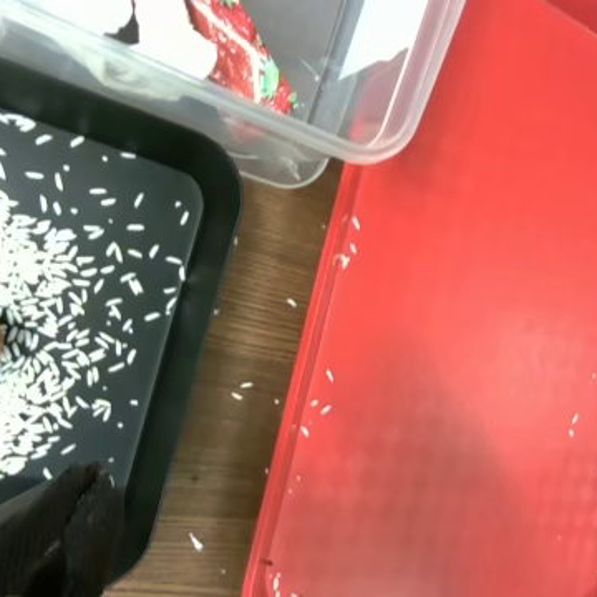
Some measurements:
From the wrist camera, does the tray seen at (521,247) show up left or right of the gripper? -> right
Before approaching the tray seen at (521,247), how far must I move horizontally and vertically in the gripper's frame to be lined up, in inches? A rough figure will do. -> right by 4, then down by 2
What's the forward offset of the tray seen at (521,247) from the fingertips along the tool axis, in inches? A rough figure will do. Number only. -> 9
